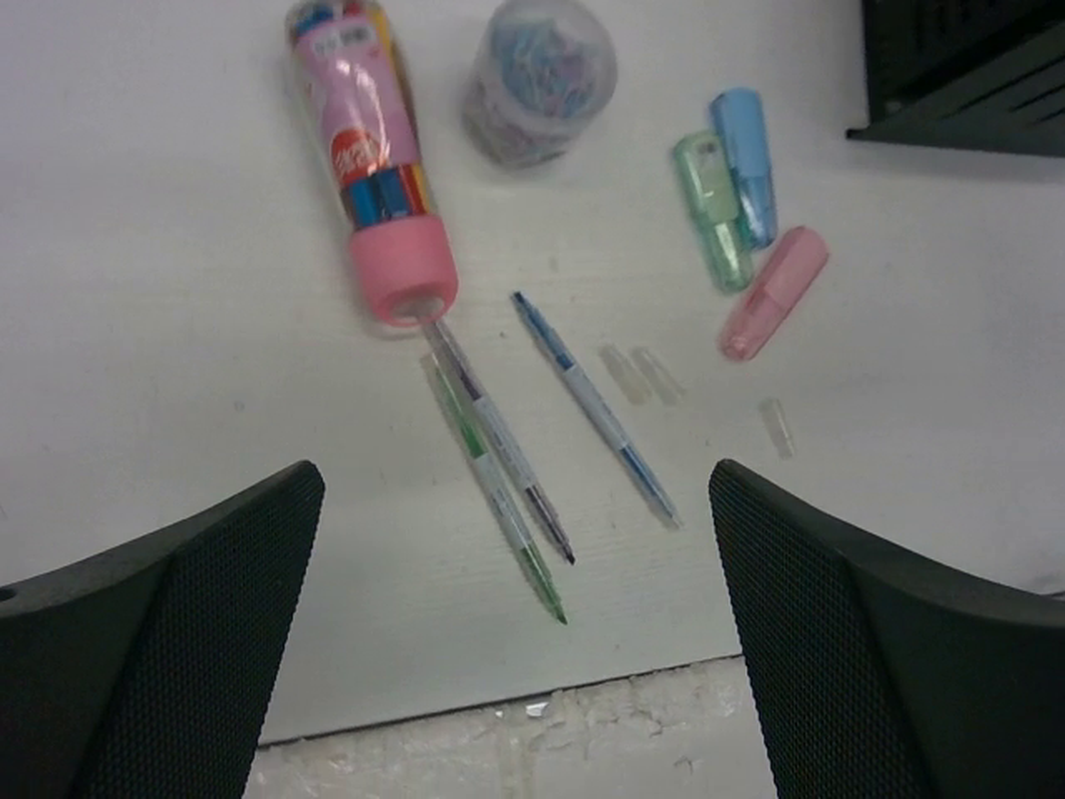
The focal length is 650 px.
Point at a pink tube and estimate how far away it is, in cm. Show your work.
Position in the image: (370, 150)
Endpoints: (333, 175), (419, 150)
Apparent size = √((419 - 333)² + (175 - 150)²) = 90 px
Real size ≈ 3.7 cm
Distance = focal length · real size / apparent size = 650 · 3.7 / 90 = 26.7 cm
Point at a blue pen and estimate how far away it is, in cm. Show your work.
Position in the image: (596, 408)
Endpoints: (514, 292), (677, 526)
Apparent size = √((677 - 514)² + (526 - 292)²) = 285 px
Real size ≈ 14.6 cm
Distance = focal length · real size / apparent size = 650 · 14.6 / 285 = 33.3 cm
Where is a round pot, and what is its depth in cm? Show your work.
Position in the image: (538, 75)
Endpoints: (466, 84), (614, 84)
Apparent size = 614 - 466 = 148 px
Real size ≈ 6.6 cm
Distance = focal length · real size / apparent size = 650 · 6.6 / 148 = 29.0 cm
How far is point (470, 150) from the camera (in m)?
0.31
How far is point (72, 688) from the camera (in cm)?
7.2
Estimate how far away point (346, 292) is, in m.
0.29
